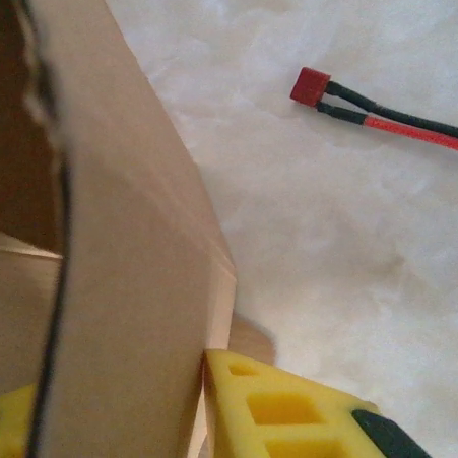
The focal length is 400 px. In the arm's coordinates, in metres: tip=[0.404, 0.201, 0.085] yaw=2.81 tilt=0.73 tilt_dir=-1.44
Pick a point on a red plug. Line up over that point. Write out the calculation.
Red plug: pixel (312, 85)
Spot straight below the gripper: (240, 338)
Error right in the picture ≈ 0.034 m
Error up in the picture ≈ 0.097 m
Picture right, in the arm's axes = (cos(yaw), sin(yaw)) = (cos(2.81), sin(2.81)) = (-0.946, 0.326)
Picture up, in the arm's axes = (-sin(yaw), cos(yaw)) = (-0.326, -0.946)
Move = error right × picture right + error up × picture up = 0.034 × (-0.946, 0.326) + 0.097 × (-0.326, -0.946) = (-0.064, -0.081) m
Target = tip + move = (0.404, 0.201) + (-0.064, -0.081) = (0.340, 0.120) m
Distance to move = √((-0.064)² + (-0.081)²) = 0.103 m
Lined up before the move (within 0.02 m)? 0.103 ≥ 0.02, so no
